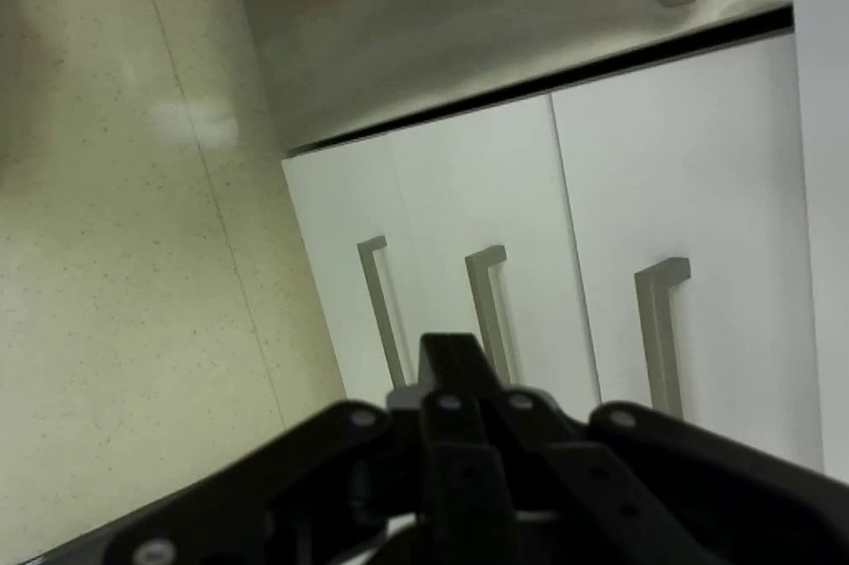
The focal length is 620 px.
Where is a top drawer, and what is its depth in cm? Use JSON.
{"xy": [723, 213], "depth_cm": 34.1}
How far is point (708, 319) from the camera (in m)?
0.371
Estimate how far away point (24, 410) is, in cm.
90.9
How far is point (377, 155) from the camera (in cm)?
67.2
